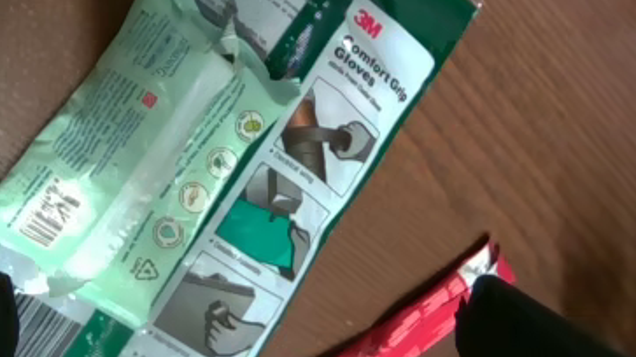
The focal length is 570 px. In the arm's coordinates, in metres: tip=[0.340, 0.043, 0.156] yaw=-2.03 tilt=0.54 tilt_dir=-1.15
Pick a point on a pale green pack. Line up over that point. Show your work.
Pale green pack: at (100, 200)
Where the gripper would land: (109, 176)
Error right in the picture ≈ -0.003 m
Error up in the picture ≈ -0.009 m
Picture right, in the arm's axes = (cos(yaw), sin(yaw)) = (cos(-2.03), sin(-2.03)) = (-0.443, -0.896)
Picture up, in the arm's axes = (-sin(yaw), cos(yaw)) = (0.896, -0.443)
Move = error right × picture right + error up × picture up = -0.003 × (-0.443, -0.896) + (-0.009) × (0.896, -0.443) = (-0.007, 0.007) m
Goal = tip + move = (0.340, 0.043) + (-0.007, 0.007) = (0.333, 0.050) m
Length of the move = √((-0.007)² + 0.007²) = 0.010 m
Lined up already (within 0.02 m)? 0.010 < 0.02, so yes
